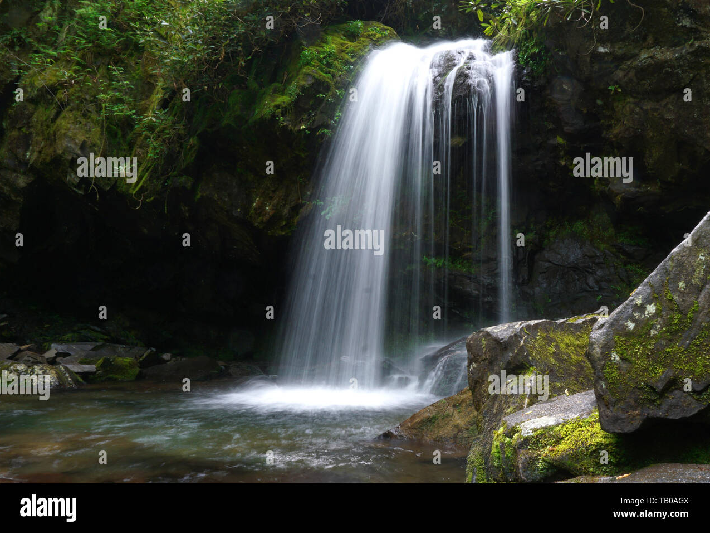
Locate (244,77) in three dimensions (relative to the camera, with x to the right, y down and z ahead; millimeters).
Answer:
(-2617, -4463, 11230)

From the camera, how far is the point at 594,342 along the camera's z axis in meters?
2.83

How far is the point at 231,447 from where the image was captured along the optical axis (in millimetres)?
5833

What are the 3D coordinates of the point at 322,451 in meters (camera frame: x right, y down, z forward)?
(-0.38, 2.18, 5.60)

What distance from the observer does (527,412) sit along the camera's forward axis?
3.53 meters

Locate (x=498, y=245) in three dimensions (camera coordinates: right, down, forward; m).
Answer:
(3.31, -0.48, 11.02)

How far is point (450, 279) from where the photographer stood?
38.2ft

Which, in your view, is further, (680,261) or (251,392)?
(251,392)

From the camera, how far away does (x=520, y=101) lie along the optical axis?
972cm

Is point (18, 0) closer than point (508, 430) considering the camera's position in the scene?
No

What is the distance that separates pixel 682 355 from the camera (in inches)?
102

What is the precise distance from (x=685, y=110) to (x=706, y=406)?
23.0 feet

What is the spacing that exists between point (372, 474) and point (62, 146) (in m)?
11.0

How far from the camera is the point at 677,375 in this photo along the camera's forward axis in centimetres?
258

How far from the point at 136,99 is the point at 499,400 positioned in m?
11.9

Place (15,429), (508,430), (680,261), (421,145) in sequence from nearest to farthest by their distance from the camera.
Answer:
1. (680,261)
2. (508,430)
3. (15,429)
4. (421,145)

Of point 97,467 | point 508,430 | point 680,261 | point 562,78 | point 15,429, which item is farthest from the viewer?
point 562,78

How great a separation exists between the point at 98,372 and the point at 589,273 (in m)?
11.5

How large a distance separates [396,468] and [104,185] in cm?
1026

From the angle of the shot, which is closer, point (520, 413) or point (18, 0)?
point (520, 413)

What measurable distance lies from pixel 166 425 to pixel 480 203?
783 cm

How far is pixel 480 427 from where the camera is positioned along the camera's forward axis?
4.78 meters

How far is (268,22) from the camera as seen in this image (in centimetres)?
1075
